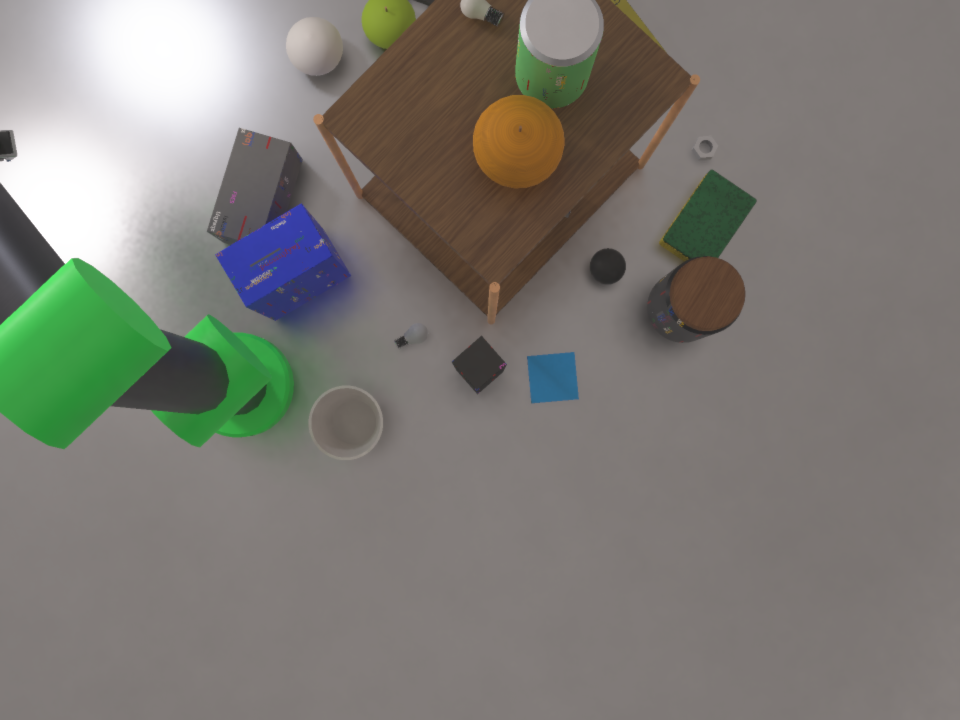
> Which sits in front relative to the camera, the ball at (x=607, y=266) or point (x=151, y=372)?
Point (x=151, y=372).
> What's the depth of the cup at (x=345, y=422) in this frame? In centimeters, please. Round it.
125 cm.
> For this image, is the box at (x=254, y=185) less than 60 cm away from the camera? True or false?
False.
